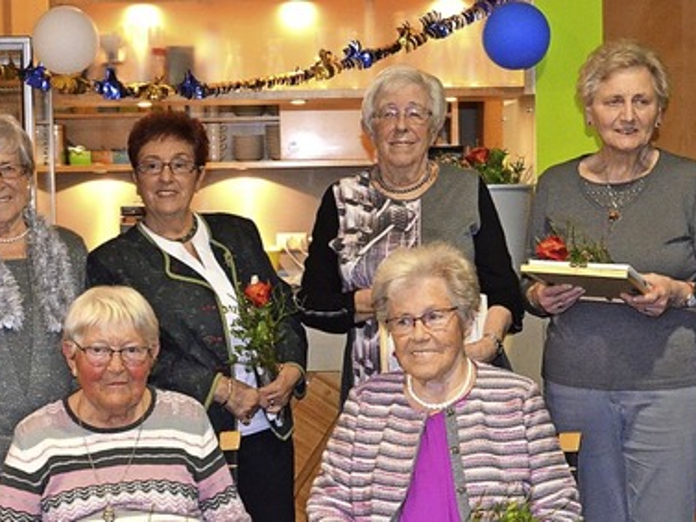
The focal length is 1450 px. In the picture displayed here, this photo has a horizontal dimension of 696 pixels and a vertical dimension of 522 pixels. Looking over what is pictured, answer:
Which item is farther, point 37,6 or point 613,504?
point 37,6

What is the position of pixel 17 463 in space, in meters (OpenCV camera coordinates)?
(-0.71, 0.44, 3.12)

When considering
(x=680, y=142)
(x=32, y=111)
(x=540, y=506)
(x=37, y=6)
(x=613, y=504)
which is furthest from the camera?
(x=37, y=6)

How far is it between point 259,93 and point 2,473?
225 inches

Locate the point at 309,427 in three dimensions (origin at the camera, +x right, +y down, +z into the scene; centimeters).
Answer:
(-14, 59, 517)

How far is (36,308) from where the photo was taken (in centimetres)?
350

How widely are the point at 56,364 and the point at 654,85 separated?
5.34 feet

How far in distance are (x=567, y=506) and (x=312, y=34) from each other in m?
6.42

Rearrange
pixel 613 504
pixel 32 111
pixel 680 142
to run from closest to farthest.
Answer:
pixel 613 504 → pixel 680 142 → pixel 32 111

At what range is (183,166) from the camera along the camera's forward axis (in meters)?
3.64

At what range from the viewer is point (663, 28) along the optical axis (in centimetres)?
576

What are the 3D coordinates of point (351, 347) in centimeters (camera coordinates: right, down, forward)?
(1, 23, 390)

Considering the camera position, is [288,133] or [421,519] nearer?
[421,519]

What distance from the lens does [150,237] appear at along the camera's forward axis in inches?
145

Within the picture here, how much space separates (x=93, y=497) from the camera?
123 inches

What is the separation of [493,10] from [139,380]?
3305 mm

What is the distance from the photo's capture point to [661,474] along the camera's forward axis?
3581mm

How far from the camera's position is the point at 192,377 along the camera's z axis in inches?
141

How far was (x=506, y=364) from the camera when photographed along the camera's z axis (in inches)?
147

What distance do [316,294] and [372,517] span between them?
0.91 meters

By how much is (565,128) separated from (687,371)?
2458mm

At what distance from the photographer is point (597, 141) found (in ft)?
19.5

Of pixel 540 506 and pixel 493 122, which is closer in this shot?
pixel 540 506
